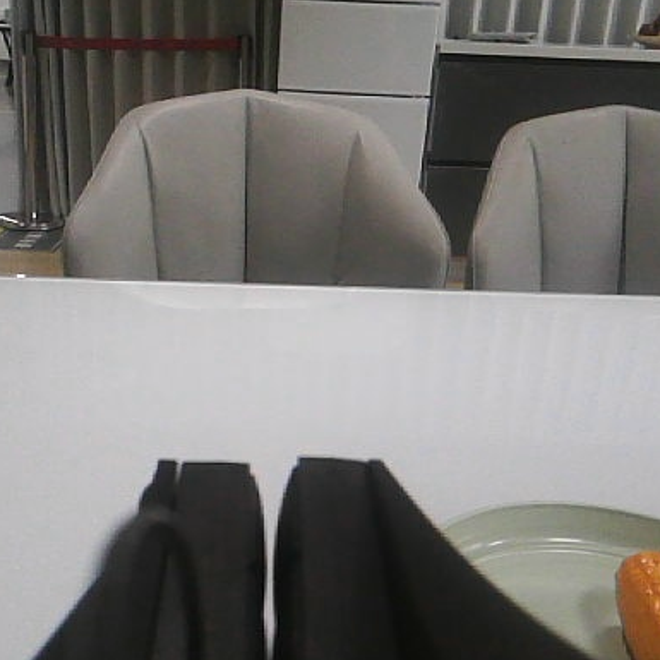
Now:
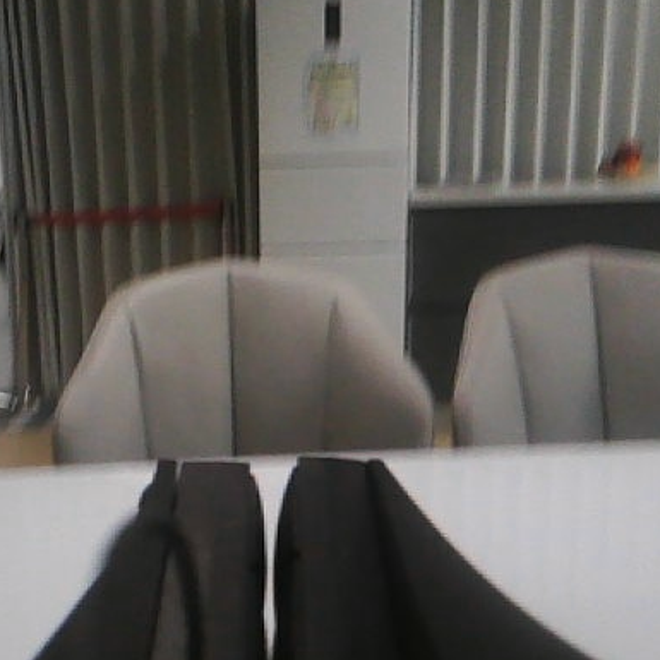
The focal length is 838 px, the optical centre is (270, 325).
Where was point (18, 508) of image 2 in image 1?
[28, 310]
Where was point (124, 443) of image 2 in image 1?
[134, 262]
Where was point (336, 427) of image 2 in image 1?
[348, 264]
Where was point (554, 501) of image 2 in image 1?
[565, 342]
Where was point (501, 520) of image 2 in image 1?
[510, 356]
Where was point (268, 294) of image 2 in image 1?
[289, 121]
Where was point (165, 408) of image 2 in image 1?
[176, 232]
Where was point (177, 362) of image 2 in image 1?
[191, 186]
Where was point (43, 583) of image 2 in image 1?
[54, 378]
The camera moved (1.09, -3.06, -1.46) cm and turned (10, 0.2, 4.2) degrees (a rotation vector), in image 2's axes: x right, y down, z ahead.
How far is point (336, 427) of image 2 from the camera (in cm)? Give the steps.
Match in image 1: (348, 264)
Lens distortion: small
With the camera's turn undone = (348, 264) rotated by (-10, -0.2, -4.2) degrees = (346, 405)
Shift in y = 405 − 427 = -22 px
Pixels from centre = 405 − 325 = 80 px
Depth = (focal length × move down − pixels from centre × move ahead) ÷ shift = (838 × (-3.06) − 80 × (-1.46)) ÷ (-22) = (-2564.28 − (-116.8)) ÷ (-22) = -2447.48 ÷ (-22) = 111.2 cm
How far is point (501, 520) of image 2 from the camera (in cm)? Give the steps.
Match in image 1: (510, 356)
Lens distortion: small
With the camera's turn undone = (510, 356) rotated by (-10, -0.2, -4.2) degrees = (519, 487)
Shift in y = 487 − 520 = -33 px
Pixels from centre = 487 − 325 = 162 px
Depth = (focal length × move down − pixels from centre × move ahead) ÷ shift = (838 × (-3.06) − 162 × (-1.46)) ÷ (-33) = (-2564.28 − (-236.52)) ÷ (-33) = -2327.76 ÷ (-33) = 70.5 cm
